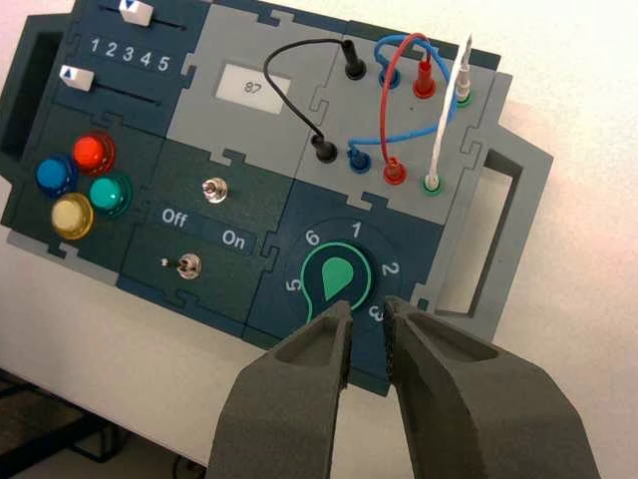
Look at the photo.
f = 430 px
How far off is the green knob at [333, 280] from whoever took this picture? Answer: About 9.7 inches from the camera.
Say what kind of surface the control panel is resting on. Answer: It rests on a plain, pale, off-white surface.
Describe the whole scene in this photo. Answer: A control panel made of interlocking dark and grey pieces lies on a pale surface, with a handle at each end. It has coloured buttons, sliders, toggle switches, a rotary dial, a small display and several coloured cables plugged into sockets. Two dark gripper fingers reach in from the bottom of the view.
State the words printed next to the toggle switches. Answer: "Off" and "On"
